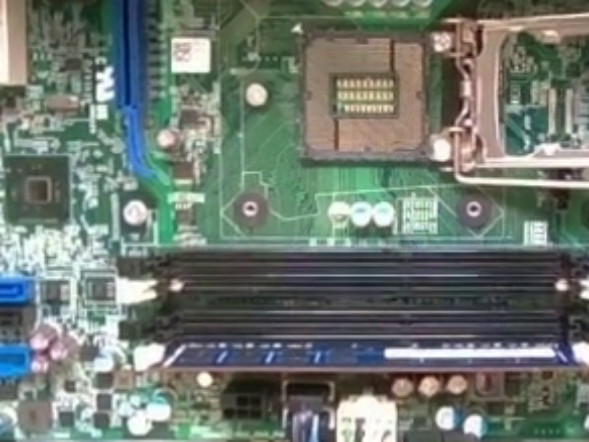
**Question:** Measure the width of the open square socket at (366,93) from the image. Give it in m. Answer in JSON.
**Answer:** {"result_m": 0.042}

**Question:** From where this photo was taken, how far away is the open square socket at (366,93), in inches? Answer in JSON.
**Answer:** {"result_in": 10.5}

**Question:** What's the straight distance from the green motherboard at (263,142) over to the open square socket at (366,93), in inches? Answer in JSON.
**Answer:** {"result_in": 1.5}

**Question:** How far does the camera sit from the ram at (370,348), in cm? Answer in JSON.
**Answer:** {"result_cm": 26.2}

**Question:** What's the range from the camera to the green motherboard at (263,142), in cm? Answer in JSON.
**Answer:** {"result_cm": 26.9}

